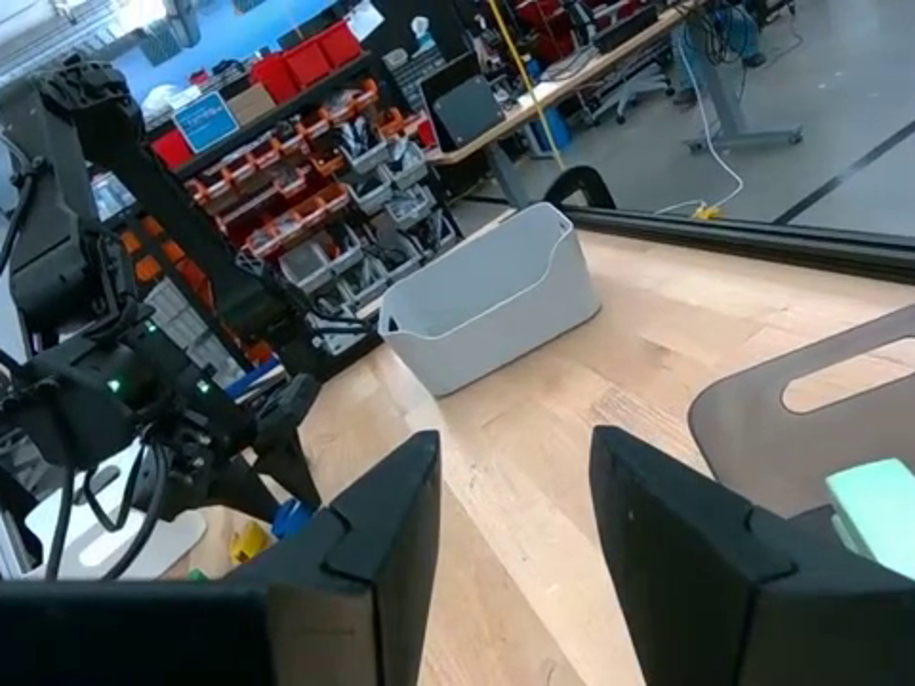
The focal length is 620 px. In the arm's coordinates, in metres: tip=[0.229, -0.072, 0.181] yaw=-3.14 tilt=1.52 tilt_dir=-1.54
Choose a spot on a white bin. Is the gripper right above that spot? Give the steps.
White bin: pixel (471, 336)
Going straight down, the gripper lands: below the image
Gap right in the image ≈ -0.073 m
Gap up in the image ≈ 0.402 m
Image right, in the arm's axes = (cos(yaw), sin(yaw)) = (cos(-3.14), sin(-3.14)) = (-1.000, -0.002)
Image up, in the arm's axes = (-sin(yaw), cos(yaw)) = (0.002, -1.000)
Move = gap right * image right + gap up * image up = -0.073 * (-1.000, -0.002) + 0.402 * (0.002, -1.000) = (0.074, -0.402) m
Goal = tip + move = (0.229, -0.072) + (0.074, -0.402) = (0.303, -0.474) m
Distance to move = sqrt(0.074^2 + (-0.402)^2) = 0.409 m
Lined up (within 0.02 m)? 0.409 >= 0.02, so no
